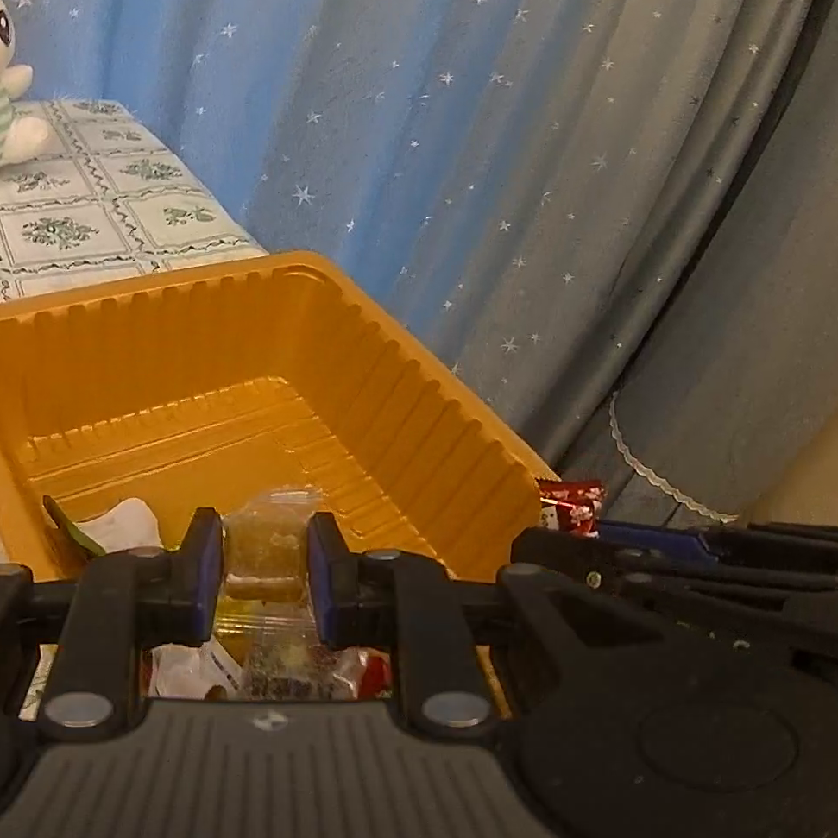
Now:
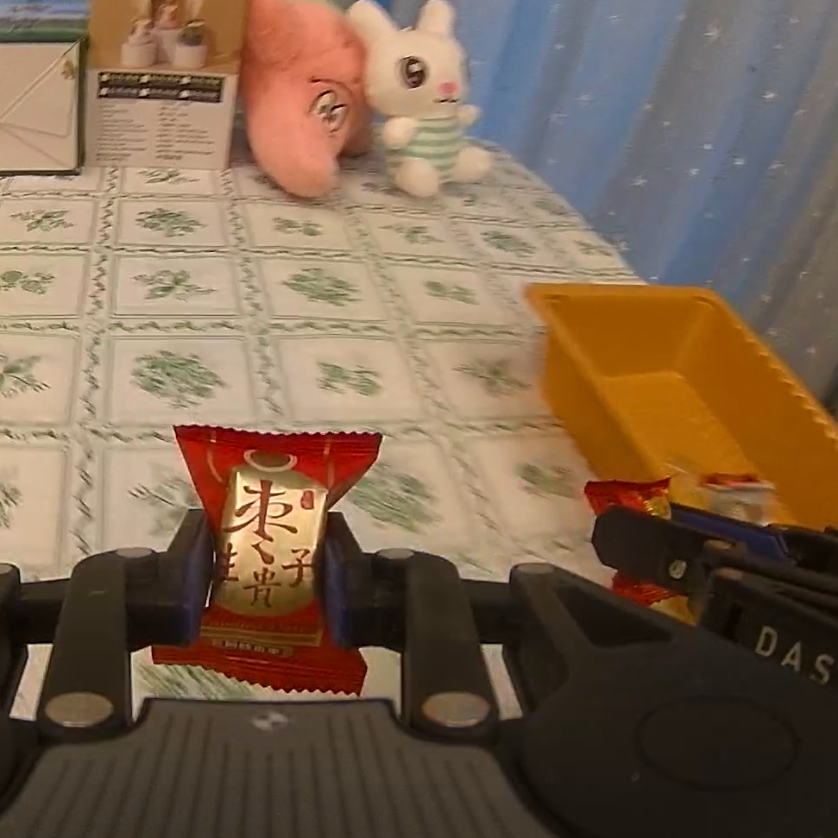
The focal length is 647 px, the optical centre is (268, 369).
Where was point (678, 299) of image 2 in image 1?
[246, 279]
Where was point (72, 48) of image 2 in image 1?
out of view
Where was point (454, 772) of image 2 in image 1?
on the gripper
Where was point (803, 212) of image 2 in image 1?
[537, 127]
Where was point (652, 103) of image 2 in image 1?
[318, 25]
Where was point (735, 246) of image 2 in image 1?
[454, 174]
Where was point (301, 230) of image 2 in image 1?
out of view
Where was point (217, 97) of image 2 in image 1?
out of view
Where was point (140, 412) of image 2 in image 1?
out of view
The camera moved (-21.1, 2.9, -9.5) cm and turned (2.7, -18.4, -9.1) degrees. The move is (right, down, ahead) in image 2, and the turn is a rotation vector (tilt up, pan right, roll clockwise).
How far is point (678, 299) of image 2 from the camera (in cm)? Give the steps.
In image 1: (246, 279)
Lens distortion: too large to triangulate
Estimated depth ≈ 41.9 cm
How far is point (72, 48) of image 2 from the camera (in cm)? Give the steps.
In image 1: out of view, so can't triangulate
Estimated depth ≈ 46.7 cm
